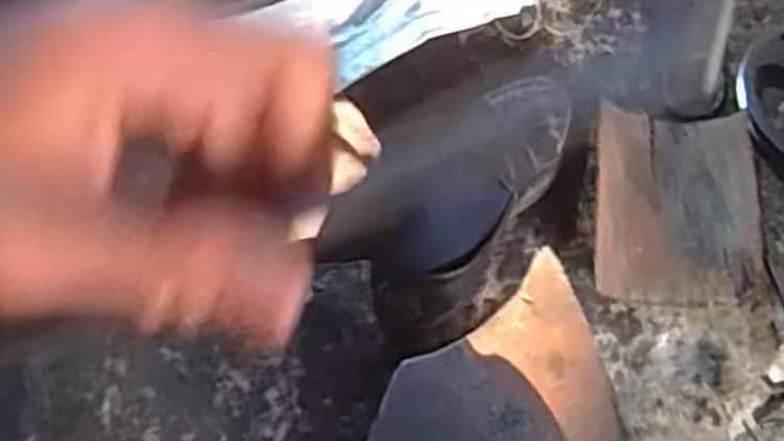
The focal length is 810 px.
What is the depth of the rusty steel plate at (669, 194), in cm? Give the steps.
Opposite edges: (679, 123), (679, 306)
Real span ≈ 16.3 cm
Span in pixels = 306 - 123 = 183 px
Distance from the camera = focal length * real span / span in pixels = 810 * 16.3 / 183 = 72.1 cm
